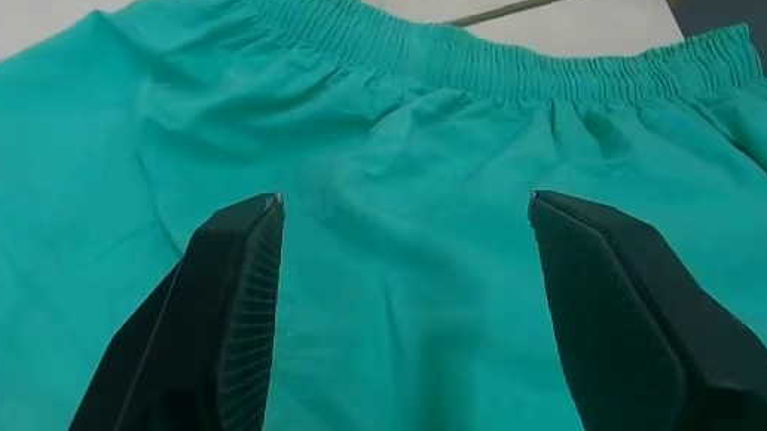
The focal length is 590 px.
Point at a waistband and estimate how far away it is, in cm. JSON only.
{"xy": [306, 9], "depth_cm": 26.4}
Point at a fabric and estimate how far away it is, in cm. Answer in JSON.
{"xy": [55, 179], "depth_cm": 21.4}
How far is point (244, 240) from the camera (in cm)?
7.8
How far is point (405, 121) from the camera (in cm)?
21.7
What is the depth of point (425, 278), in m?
0.171
